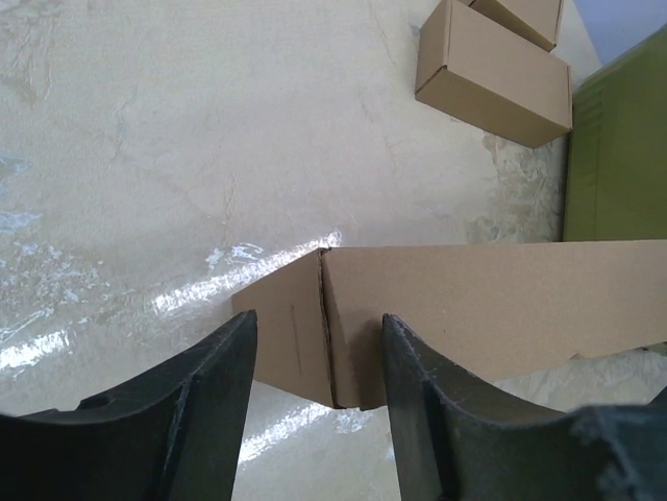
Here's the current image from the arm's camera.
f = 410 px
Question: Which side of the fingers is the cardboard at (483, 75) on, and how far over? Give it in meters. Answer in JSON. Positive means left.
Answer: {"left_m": -0.157}

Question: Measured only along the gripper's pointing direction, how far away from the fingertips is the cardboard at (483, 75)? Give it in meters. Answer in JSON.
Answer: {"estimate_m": 0.329}

